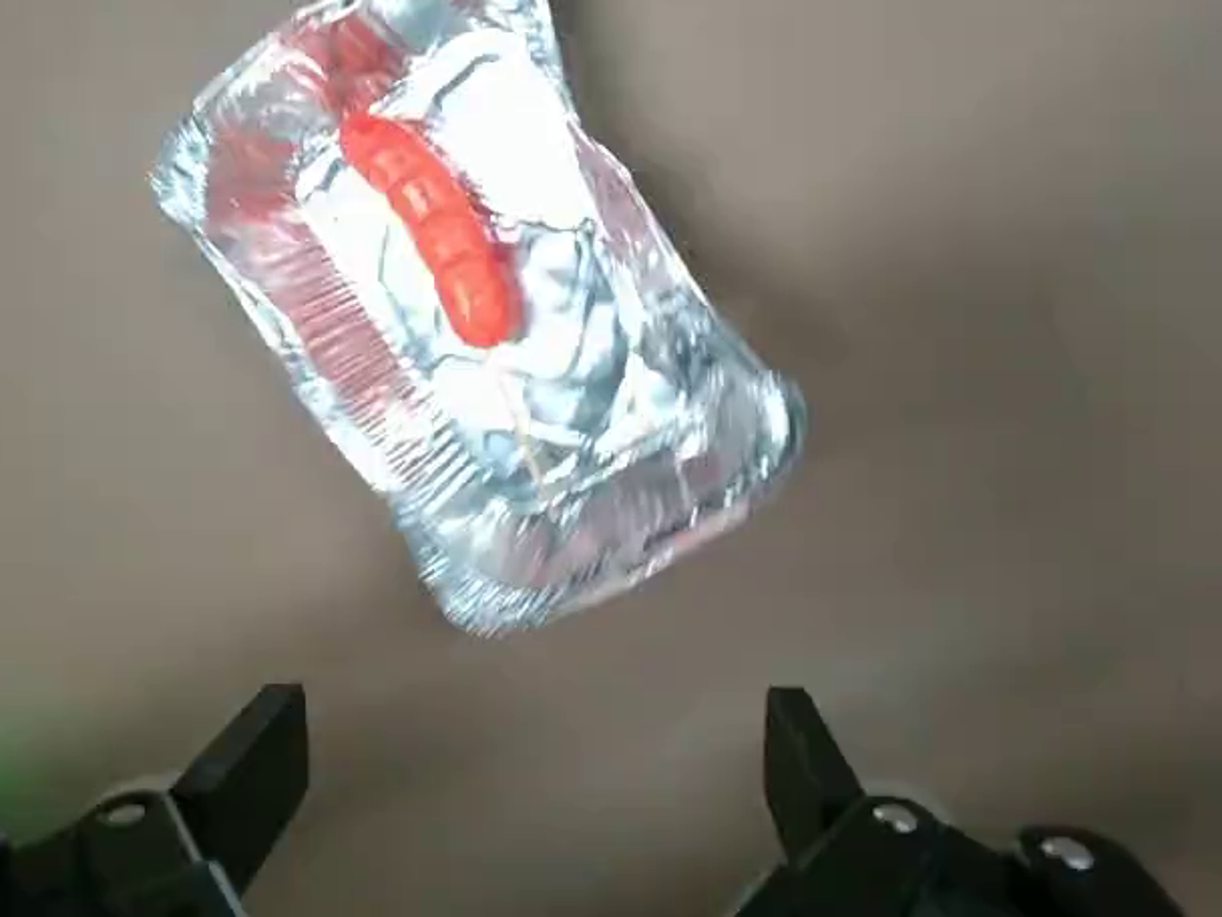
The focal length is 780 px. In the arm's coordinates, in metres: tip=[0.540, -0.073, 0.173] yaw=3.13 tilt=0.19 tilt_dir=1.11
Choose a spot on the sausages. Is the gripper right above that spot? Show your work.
Sausages: at (429, 226)
Where the gripper would land: (604, 444)
Gap right in the image ~ -0.067 m
Gap up in the image ~ 0.087 m
Image right, in the arm's axes = (cos(yaw), sin(yaw)) = (cos(3.13), sin(3.13)) = (-1.000, 0.012)
Image up, in the arm's axes = (-sin(yaw), cos(yaw)) = (-0.012, -1.000)
Move = gap right * image right + gap up * image up = -0.067 * (-1.000, 0.012) + 0.087 * (-0.012, -1.000) = (0.066, -0.088) m
Goal = tip + move = (0.540, -0.073) + (0.066, -0.088) = (0.606, -0.161) m
Distance to move = sqrt(0.066**2 + (-0.088)**2) = 0.110 m
Lined up (within 0.02 m)? 0.110 >= 0.02, so no
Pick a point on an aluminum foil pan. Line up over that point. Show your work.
Aluminum foil pan: at (599, 437)
Where the gripper would land: (604, 444)
Gap right in the image ~ -0.002 m
Gap up in the image ~ 0.003 m
Image right, in the arm's axes = (cos(yaw), sin(yaw)) = (cos(3.13), sin(3.13)) = (-1.000, 0.012)
Image up, in the arm's axes = (-sin(yaw), cos(yaw)) = (-0.012, -1.000)
Move = gap right * image right + gap up * image up = -0.002 * (-1.000, 0.012) + 0.003 * (-0.012, -1.000) = (0.002, -0.003) m
Goal = tip + move = (0.540, -0.073) + (0.002, -0.003) = (0.542, -0.076) m
Distance to move = sqrt(0.002**2 + (-0.003)**2) = 0.004 m
Lined up already (within 0.02 m)? 0.004 < 0.02, so yes
